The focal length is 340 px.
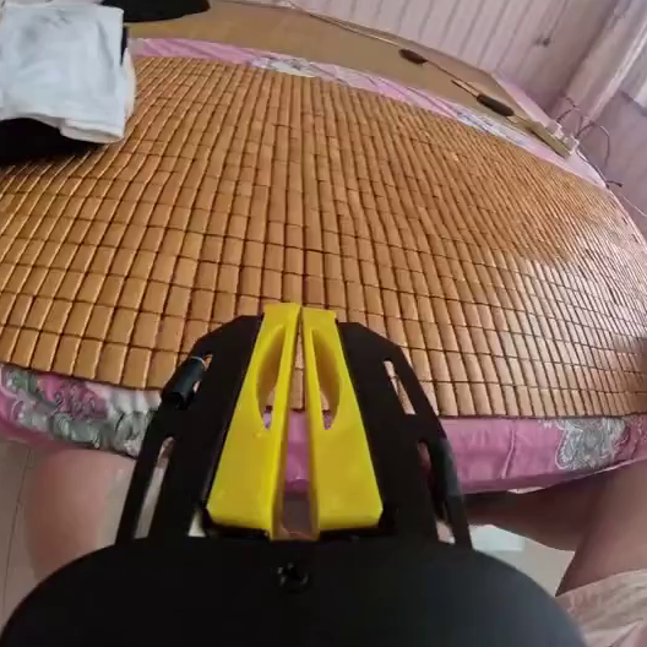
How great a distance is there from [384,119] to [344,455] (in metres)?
0.79

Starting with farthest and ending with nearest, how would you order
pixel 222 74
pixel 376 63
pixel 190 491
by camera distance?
pixel 376 63 > pixel 222 74 > pixel 190 491

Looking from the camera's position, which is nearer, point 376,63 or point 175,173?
point 175,173

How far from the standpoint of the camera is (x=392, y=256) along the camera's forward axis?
1.448 feet

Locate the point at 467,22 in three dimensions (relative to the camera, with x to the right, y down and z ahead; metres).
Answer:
(0.795, -1.578, 1.314)

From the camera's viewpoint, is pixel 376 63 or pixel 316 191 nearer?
pixel 316 191

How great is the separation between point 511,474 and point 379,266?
0.989ft

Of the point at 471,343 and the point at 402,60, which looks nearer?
the point at 471,343

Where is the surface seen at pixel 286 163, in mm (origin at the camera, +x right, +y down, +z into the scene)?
(-56, -246, 495)

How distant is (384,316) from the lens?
383 millimetres

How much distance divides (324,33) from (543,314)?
131.0 centimetres

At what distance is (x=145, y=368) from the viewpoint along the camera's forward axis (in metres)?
0.28

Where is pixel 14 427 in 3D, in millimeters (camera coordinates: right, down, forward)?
(-298, 106, 244)

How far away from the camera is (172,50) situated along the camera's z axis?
677mm

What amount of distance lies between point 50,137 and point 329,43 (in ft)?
3.55

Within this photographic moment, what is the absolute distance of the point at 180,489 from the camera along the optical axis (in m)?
0.06

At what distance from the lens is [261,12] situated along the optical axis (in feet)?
3.61

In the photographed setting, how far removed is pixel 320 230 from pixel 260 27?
110.0cm

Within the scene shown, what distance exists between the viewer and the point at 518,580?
0.152 feet

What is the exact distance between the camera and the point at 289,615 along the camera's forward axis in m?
0.04

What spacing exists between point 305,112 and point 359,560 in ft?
2.39

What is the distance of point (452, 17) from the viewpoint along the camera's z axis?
130.0 centimetres

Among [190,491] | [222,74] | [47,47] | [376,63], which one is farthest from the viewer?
[376,63]
